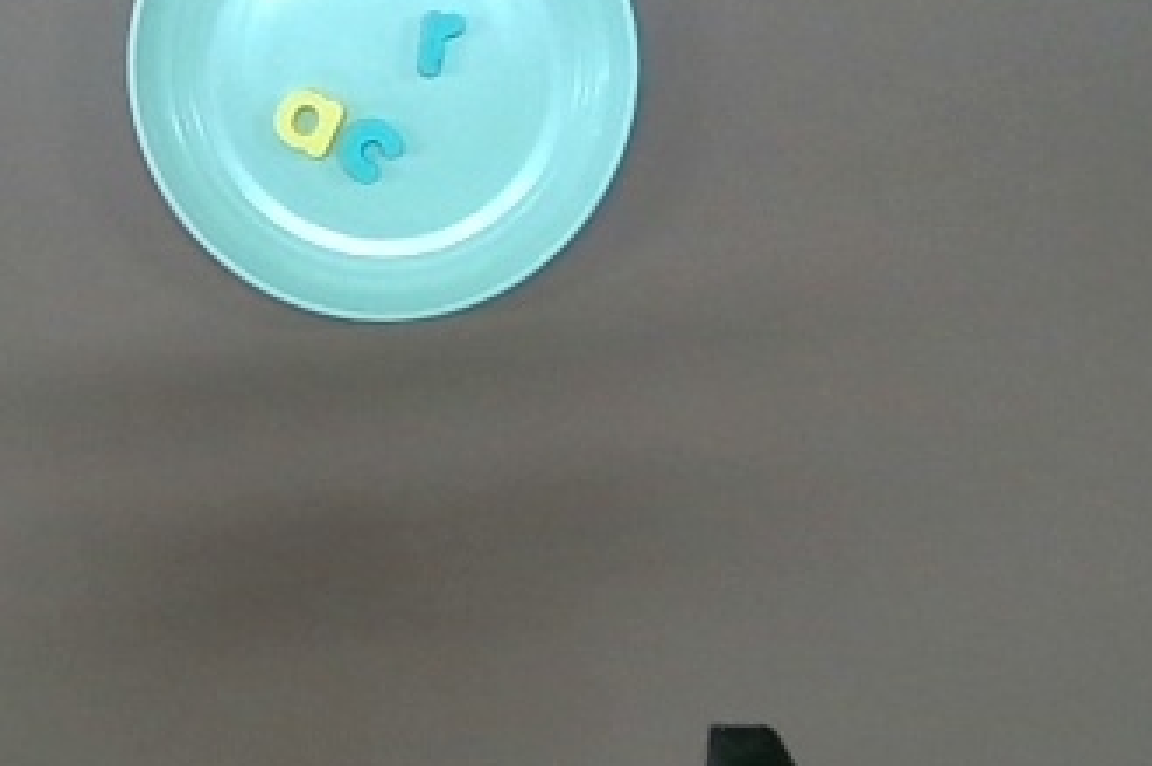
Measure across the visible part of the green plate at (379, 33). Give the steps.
Physical span ≈ 19.6 cm
Opposite edges: (131, 66), (635, 66)
Span in pixels = 635 - 131 = 504 px
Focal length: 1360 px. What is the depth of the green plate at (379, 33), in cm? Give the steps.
Distance = focal length · physical span / span in pixels = 1360 · 19.6 / 504 = 52.9 cm
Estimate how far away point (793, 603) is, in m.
0.589
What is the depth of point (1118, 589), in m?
0.593
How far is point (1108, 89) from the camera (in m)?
0.561
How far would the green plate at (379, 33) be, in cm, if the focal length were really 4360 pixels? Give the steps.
Distance = focal length · physical span / span in pixels = 4360 · 19.6 / 504 = 169.6 cm
